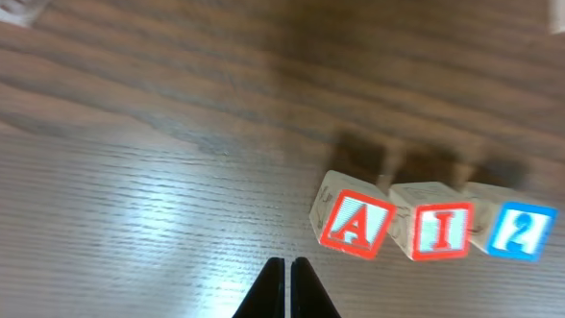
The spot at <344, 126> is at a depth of 0.162 m.
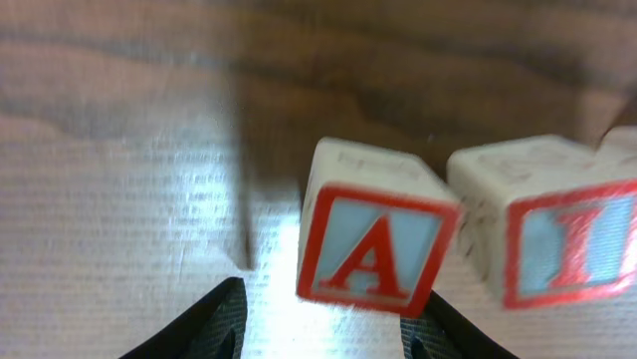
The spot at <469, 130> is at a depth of 0.088 m.
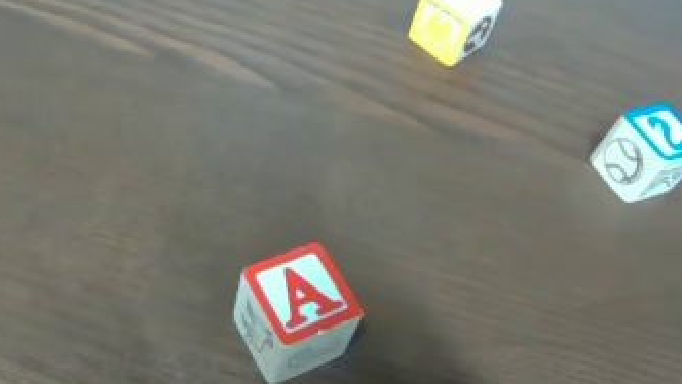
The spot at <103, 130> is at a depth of 0.270 m.
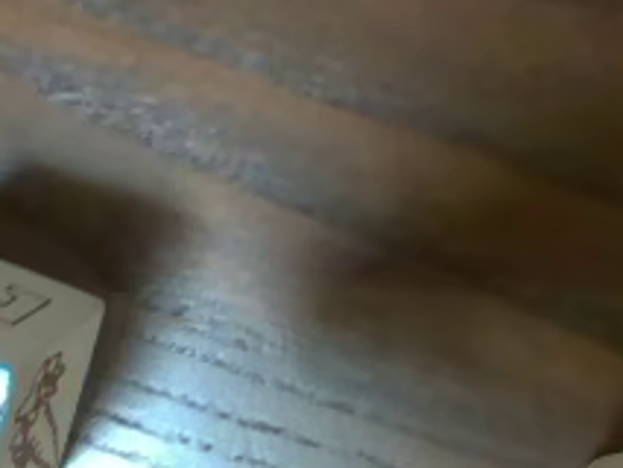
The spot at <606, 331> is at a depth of 0.120 m.
